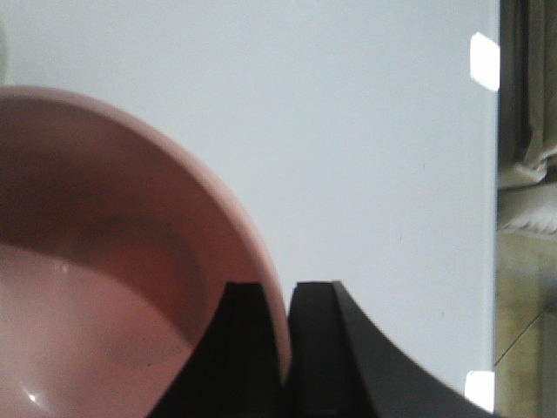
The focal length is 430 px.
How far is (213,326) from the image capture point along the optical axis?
0.302 ft

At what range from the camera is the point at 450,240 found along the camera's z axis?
479 mm

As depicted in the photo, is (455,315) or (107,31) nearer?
(107,31)

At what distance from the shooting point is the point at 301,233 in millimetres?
361

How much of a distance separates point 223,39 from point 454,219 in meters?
0.322

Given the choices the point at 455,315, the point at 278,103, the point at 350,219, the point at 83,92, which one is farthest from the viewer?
the point at 455,315

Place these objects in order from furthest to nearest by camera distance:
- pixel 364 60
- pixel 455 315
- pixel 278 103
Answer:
1. pixel 455 315
2. pixel 364 60
3. pixel 278 103

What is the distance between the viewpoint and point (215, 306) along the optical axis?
0.160m

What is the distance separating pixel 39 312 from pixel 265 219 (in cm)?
20.3

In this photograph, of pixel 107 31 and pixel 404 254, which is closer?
pixel 107 31

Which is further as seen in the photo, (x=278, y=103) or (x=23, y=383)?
(x=278, y=103)

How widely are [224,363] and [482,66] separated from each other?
0.573 metres

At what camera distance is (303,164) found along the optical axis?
1.207 ft

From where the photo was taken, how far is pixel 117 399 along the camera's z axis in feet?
0.495

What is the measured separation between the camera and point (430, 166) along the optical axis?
0.468 metres

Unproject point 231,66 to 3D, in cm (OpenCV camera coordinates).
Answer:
(-3.4, -10.3, 33.4)

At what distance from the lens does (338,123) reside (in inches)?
15.56

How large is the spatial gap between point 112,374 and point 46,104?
95 millimetres

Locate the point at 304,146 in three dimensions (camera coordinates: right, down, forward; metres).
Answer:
(0.024, -0.045, 0.370)

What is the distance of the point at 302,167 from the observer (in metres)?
0.367

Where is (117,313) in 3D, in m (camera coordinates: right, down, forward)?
(-0.059, 0.043, 0.161)

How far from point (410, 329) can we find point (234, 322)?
1.246 ft

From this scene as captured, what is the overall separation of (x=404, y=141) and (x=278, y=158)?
16.3 cm
